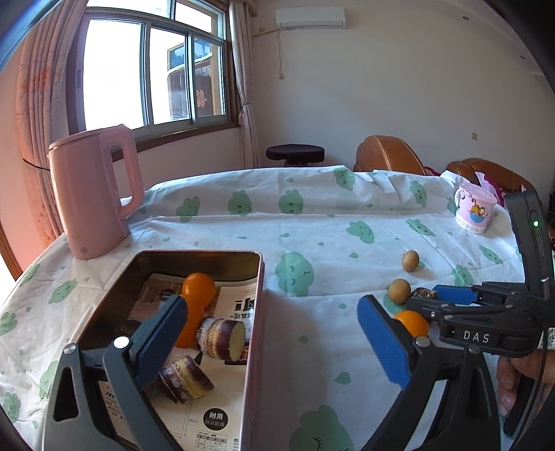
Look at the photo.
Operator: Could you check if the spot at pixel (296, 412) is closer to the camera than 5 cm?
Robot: No.
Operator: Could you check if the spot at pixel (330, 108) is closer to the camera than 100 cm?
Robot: No.
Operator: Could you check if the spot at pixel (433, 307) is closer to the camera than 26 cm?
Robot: Yes.
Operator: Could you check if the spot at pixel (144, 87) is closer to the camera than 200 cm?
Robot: Yes.
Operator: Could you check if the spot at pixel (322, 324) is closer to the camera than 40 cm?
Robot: Yes.
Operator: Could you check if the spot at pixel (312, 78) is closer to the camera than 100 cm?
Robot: No.
